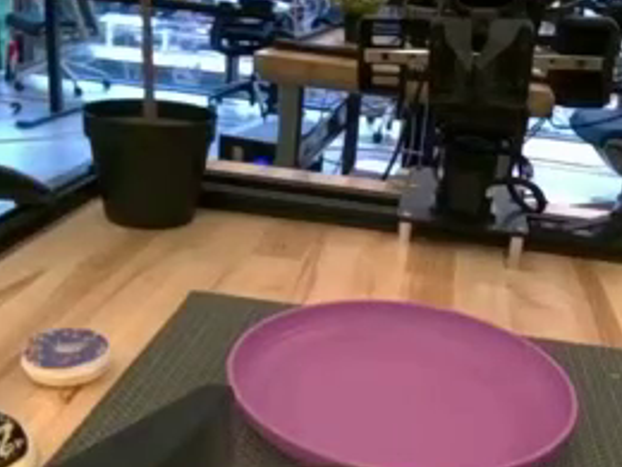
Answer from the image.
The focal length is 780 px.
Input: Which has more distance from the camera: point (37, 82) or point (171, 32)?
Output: point (37, 82)
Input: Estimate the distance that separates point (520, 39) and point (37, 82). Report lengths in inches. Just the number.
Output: 170.3
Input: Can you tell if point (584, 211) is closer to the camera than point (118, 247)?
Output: no
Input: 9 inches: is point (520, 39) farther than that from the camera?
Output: yes
